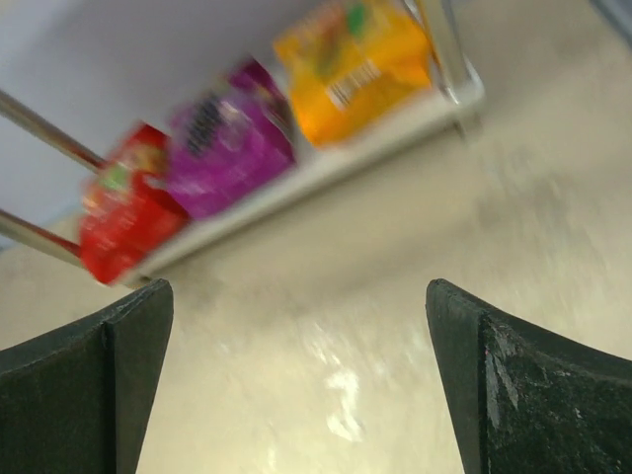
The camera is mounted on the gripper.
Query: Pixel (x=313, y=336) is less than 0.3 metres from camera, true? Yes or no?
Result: no
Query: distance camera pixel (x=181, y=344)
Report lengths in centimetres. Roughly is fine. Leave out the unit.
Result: 52
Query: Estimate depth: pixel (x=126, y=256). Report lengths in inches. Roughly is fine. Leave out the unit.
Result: 19
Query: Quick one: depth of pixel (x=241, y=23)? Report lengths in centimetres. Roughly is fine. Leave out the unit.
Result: 57
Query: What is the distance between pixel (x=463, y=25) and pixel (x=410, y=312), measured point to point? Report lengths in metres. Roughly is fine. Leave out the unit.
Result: 0.36
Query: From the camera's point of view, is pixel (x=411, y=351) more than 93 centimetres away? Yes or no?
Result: no
